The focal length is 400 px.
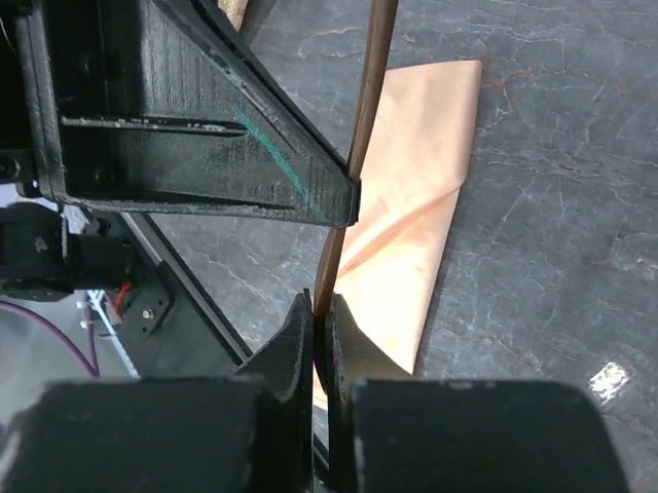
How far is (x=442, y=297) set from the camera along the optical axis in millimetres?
287

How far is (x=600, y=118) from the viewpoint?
24.5cm

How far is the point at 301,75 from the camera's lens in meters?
0.370

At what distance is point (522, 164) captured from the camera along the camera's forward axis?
267 mm

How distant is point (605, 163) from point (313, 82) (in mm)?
239

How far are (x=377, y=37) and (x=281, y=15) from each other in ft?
1.134

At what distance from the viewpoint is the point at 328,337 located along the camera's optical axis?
0.103 meters

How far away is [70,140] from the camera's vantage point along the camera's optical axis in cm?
10.9

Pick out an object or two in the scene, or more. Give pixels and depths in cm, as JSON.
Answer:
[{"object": "narrow peach-orange case", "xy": [422, 205], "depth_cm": 27.5}]

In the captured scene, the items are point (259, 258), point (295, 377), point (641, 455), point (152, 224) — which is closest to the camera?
point (295, 377)

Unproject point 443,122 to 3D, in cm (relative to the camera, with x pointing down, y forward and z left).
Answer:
(-8.2, 26.4, -7.7)

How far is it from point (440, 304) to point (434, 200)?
7.4 centimetres

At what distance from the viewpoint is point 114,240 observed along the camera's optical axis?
1.502ft

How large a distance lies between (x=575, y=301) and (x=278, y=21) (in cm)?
35.6

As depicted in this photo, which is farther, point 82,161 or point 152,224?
point 152,224

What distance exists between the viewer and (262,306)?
0.372 meters

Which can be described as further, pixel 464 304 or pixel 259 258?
pixel 259 258

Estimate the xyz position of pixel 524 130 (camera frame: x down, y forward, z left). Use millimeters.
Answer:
(-78, 268, -133)
